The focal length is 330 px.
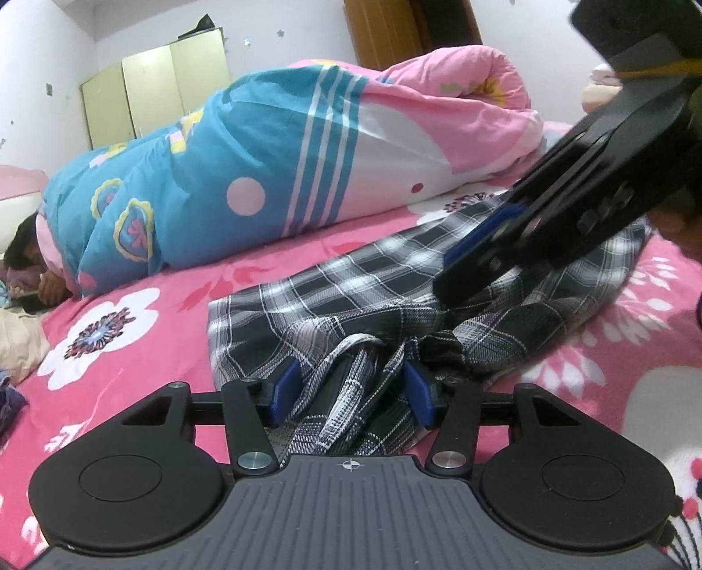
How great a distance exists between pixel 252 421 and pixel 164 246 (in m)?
0.52

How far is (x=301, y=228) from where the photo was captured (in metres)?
0.49

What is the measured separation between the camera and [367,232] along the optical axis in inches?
18.28

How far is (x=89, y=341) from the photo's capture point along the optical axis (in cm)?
34.1

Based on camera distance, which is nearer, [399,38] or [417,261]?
[417,261]

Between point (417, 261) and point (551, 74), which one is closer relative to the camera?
point (417, 261)

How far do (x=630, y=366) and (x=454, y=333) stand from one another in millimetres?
106

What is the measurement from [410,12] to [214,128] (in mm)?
2760

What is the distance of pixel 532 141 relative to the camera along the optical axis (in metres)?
0.56

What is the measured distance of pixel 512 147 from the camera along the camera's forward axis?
51.7 centimetres

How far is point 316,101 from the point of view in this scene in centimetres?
41.8

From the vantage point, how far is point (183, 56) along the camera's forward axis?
4.942 feet

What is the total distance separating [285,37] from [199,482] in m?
2.80

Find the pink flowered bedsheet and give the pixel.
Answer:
(145,351)

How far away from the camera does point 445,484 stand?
51 millimetres

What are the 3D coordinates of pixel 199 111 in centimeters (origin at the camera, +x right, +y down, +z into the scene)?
(-26.4, -30.8, 46.6)

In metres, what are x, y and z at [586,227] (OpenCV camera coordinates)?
(0.083, -0.022, 0.094)

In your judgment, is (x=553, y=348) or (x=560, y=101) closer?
(x=553, y=348)

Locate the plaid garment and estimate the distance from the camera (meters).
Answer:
(334, 290), 0.282 meters
